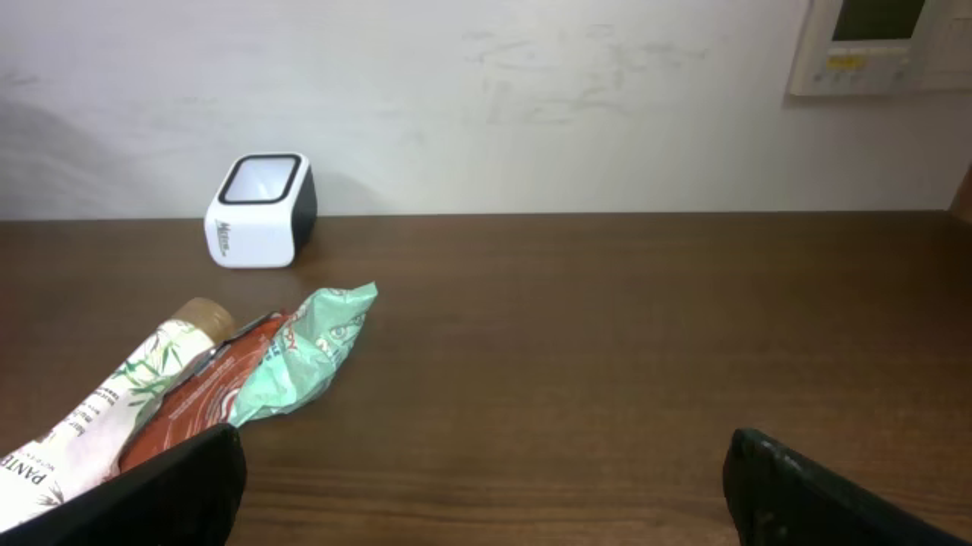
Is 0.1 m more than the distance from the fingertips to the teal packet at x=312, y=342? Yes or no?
No.
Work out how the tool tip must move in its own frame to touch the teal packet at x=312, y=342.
Left by 0.114 m / down by 0.108 m / forward by 0.206 m.
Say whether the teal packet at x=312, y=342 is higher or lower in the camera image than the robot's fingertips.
Higher.
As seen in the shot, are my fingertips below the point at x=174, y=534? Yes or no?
No.
